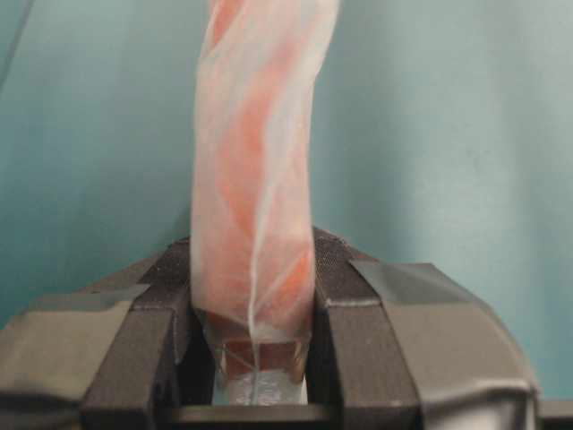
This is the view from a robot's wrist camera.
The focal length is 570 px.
<question>How far does the camera sit from the spot at 292,279, in cm?</question>
<answer>10.7</answer>
<question>Could you check if the spot at 131,383 is closer to the camera than 10 centimeters?</question>
<answer>Yes.</answer>
<question>For this image, determine the depth of the spot at 345,346. Report lengths in cm.</question>
<answer>8.0</answer>
<question>Relative to the camera, is the spot at 364,356 nearer than the spot at 255,148?</question>
<answer>Yes.</answer>
<question>How far off is the spot at 220,313 from whoever took this picture, in cm?</question>
<answer>10.9</answer>
<question>The spot at 364,356 to the spot at 222,272, how far, in cm?</question>
<answer>3.8</answer>
<question>Give me the range from the camera to the spot at 222,272. Report lengths in cm.</question>
<answer>10.8</answer>
